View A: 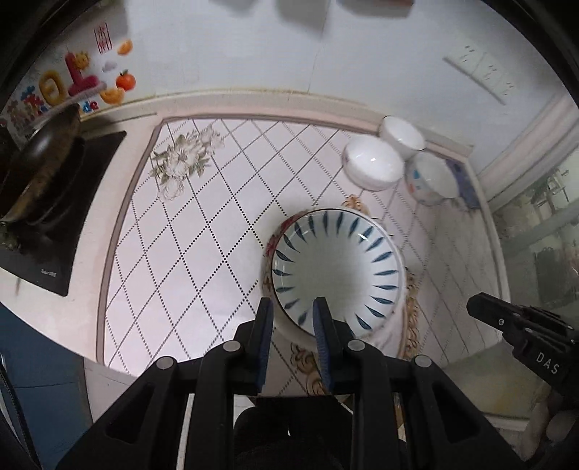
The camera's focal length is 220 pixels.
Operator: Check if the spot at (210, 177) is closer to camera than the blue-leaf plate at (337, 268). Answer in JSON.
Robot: {"value": false}
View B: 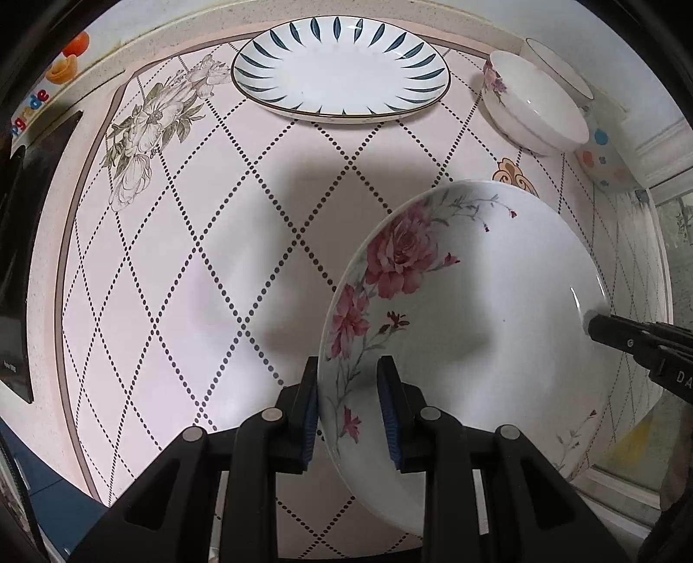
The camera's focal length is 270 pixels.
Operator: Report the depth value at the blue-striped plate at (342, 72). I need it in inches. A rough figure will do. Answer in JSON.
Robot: {"value_in": 8}
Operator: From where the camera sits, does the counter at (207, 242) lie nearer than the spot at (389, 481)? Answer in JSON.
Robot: {"value": false}
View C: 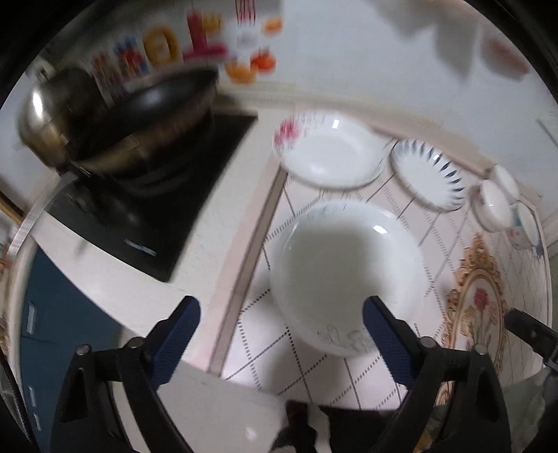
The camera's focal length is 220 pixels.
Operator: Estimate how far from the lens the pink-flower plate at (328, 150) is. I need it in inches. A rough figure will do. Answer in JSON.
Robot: {"value_in": 17}
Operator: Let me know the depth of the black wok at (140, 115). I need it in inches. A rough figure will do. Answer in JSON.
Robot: {"value_in": 15}
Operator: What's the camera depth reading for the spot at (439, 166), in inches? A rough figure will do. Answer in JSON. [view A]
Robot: {"value_in": 16}
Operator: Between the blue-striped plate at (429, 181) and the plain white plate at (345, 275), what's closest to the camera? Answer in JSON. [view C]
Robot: {"value": "plain white plate"}
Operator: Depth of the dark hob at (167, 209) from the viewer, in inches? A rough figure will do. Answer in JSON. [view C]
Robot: {"value_in": 15}
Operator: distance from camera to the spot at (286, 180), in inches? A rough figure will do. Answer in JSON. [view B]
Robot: {"value_in": 7}
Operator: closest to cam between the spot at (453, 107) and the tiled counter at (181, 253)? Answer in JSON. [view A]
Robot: {"value": "tiled counter at (181, 253)"}
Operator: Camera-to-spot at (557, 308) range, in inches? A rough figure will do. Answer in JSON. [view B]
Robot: {"value_in": 6}
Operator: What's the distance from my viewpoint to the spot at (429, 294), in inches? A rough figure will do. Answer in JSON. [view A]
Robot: {"value_in": 13}
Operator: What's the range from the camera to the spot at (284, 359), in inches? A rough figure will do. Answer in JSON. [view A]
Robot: {"value_in": 11}
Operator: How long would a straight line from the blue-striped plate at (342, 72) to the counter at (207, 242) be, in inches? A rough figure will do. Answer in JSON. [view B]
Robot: {"value_in": 8}
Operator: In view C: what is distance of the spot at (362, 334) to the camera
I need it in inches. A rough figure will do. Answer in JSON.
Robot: {"value_in": 11}
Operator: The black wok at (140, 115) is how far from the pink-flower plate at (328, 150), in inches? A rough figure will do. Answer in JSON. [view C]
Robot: {"value_in": 18}
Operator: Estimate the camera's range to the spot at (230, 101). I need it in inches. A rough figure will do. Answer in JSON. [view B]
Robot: {"value_in": 7}
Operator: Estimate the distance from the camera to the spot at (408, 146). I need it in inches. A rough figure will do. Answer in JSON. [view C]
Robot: {"value_in": 16}
